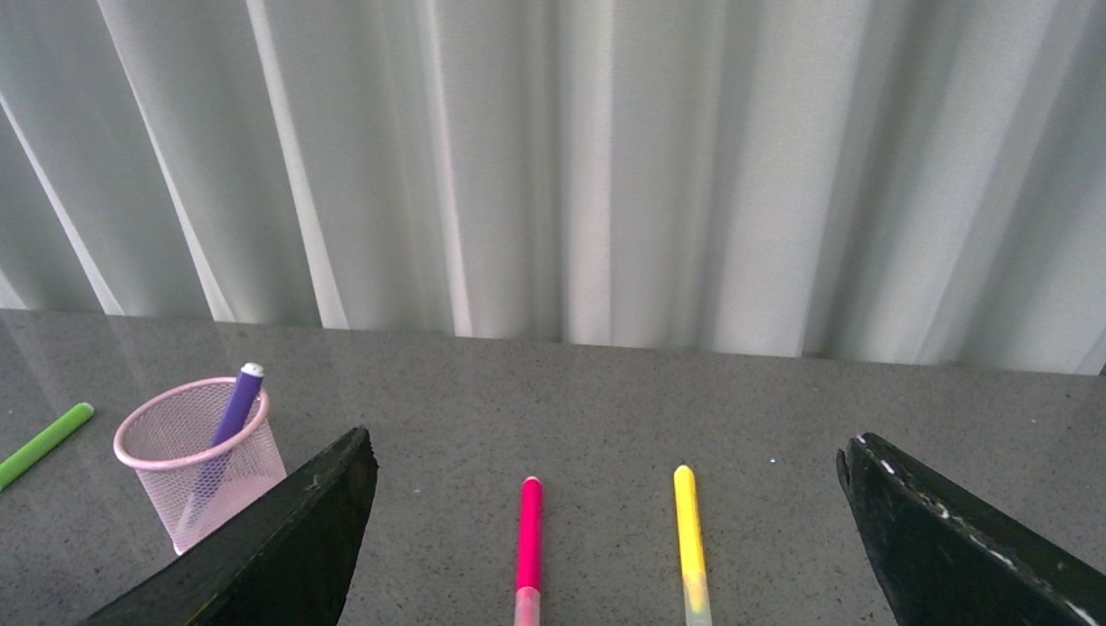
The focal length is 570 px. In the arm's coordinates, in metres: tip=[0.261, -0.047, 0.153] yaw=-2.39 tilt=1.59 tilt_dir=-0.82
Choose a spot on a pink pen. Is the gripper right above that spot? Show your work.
Pink pen: pixel (527, 583)
Spot straight below the gripper: below the image
Offset right in the image ≈ -0.044 m
Offset up in the image ≈ 0.160 m
Image right, in the arm's axes = (cos(yaw), sin(yaw)) = (cos(-2.39), sin(-2.39)) = (-0.731, -0.683)
Image up, in the arm's axes = (-sin(yaw), cos(yaw)) = (0.683, -0.731)
Move = offset right × image right + offset up × image up = -0.044 × (-0.731, -0.683) + 0.160 × (0.683, -0.731) = (0.141, -0.087) m
New position = tip + move = (0.261, -0.047) + (0.141, -0.087) = (0.402, -0.134) m
Distance to move = √(0.141² + (-0.087)²) = 0.166 m
Lined up (within 0.02 m)? 0.166 ≥ 0.02, so no
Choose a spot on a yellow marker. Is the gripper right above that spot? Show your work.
Yellow marker: pixel (693, 566)
Spot straight below the gripper: below the image
Offset right in the image ≈ 0.064 m
Offset up in the image ≈ 0.173 m
Image right, in the arm's axes = (cos(yaw), sin(yaw)) = (cos(-2.39), sin(-2.39)) = (-0.731, -0.683)
Image up, in the arm's axes = (-sin(yaw), cos(yaw)) = (0.683, -0.731)
Move = offset right × image right + offset up × image up = 0.064 × (-0.731, -0.683) + 0.173 × (0.683, -0.731) = (0.071, -0.170) m
New position = tip + move = (0.261, -0.047) + (0.071, -0.170) = (0.332, -0.217) m
Distance to move = √(0.071² + (-0.170)²) = 0.184 m
Lined up (within 0.02 m)? 0.184 ≥ 0.02, so no
